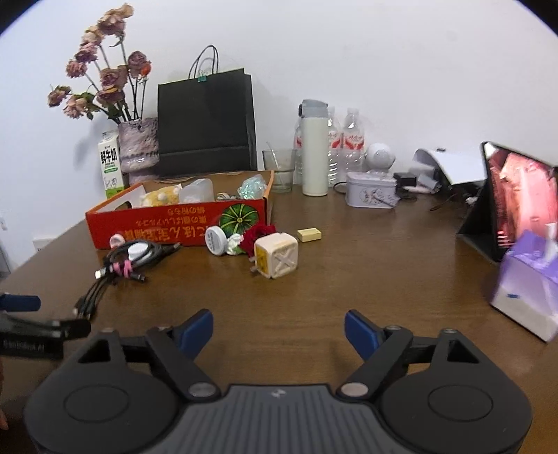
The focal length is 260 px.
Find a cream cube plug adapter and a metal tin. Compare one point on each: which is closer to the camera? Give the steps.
Cream cube plug adapter: at (277, 256), depth ≈ 28.4 cm
Metal tin: at (371, 190), depth ≈ 50.1 cm
Comparison: 28.4 < 50.1
Closer to the camera: cream cube plug adapter
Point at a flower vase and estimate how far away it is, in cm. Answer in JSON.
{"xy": [138, 149], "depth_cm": 57.9}
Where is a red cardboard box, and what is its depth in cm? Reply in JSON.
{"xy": [174, 223], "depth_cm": 35.6}
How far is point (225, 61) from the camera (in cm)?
56.5
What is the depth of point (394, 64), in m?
0.532
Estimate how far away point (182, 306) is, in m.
0.254
